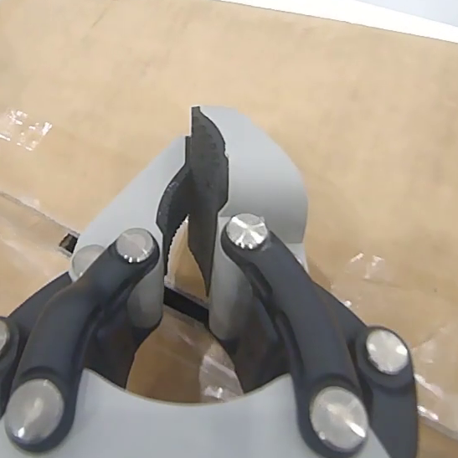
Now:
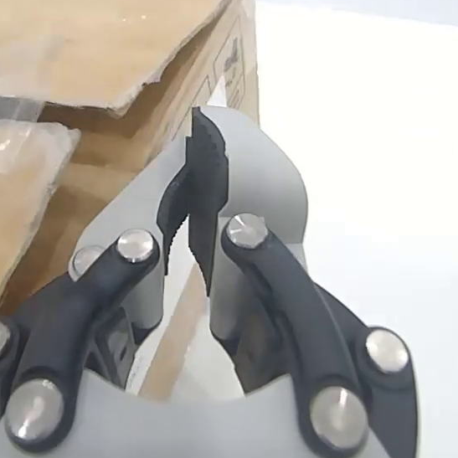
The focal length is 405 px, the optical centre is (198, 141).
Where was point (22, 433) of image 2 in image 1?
on the gripper
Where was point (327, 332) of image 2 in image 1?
on the gripper
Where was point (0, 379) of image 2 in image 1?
on the gripper
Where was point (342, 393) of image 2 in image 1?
on the gripper
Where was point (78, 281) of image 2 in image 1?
on the gripper
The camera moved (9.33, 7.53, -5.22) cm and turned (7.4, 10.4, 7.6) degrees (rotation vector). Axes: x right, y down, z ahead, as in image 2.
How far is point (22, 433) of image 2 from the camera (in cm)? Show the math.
Same point in image 1: it moves with the camera, so can't triangulate
Estimated depth ≈ 5.3 cm
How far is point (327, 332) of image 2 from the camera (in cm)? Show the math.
Same point in image 1: it moves with the camera, so can't triangulate
Estimated depth ≈ 6.8 cm
